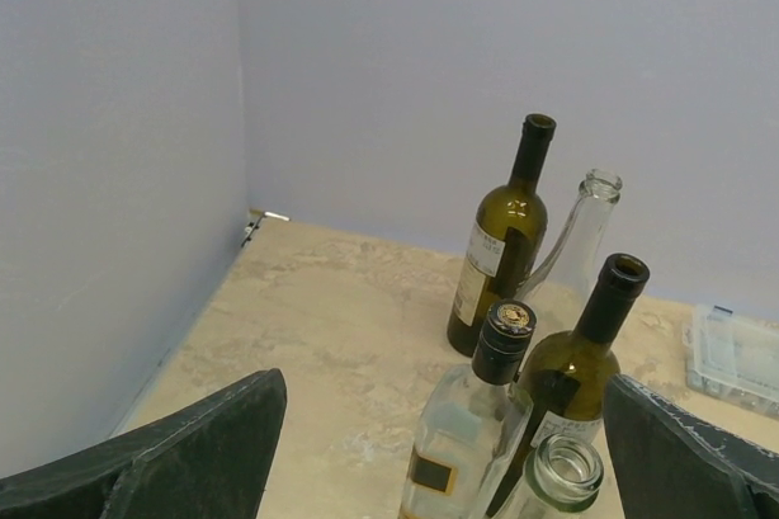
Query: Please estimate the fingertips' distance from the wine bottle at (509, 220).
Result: 0.412 meters.
